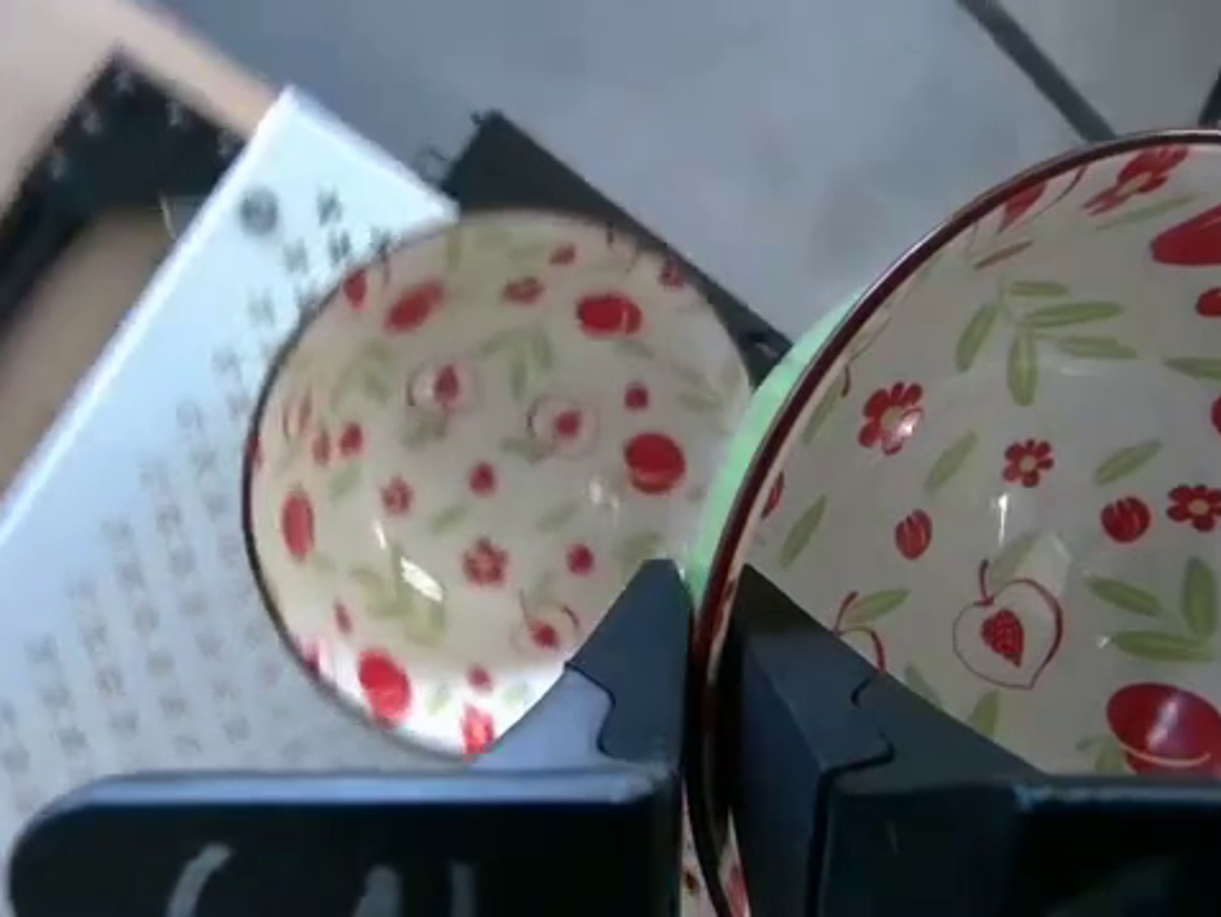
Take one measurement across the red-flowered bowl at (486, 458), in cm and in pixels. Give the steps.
True size ≈ 11.6 cm
Edge pixels: (292, 646), (664, 253)
Apparent size = √((664 - 292)² + (646 - 253)²) = 541 px
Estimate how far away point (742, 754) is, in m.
0.083
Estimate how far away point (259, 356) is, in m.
0.208
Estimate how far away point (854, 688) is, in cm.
7.2
